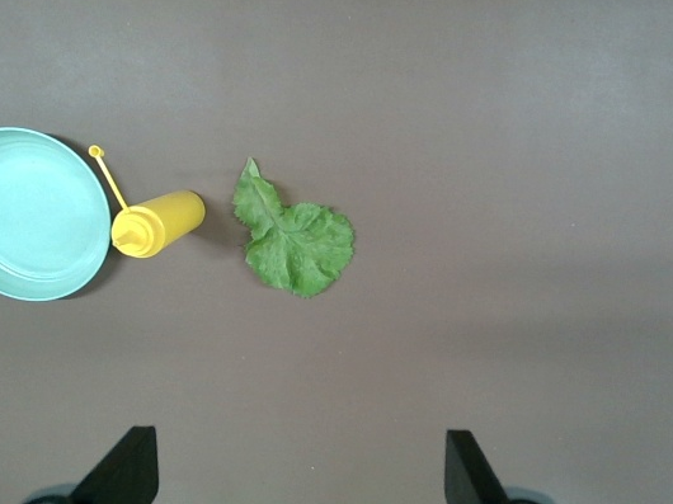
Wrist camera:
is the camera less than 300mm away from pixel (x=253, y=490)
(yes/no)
no
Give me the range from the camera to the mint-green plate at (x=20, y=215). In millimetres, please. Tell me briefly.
Close to 574mm.
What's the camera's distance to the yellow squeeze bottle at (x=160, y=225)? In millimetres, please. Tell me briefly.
Somewhere near 438mm.
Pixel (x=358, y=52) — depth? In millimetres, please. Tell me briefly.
Estimated at 529mm.
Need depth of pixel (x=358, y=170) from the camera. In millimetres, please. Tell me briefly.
Depth: 556mm.
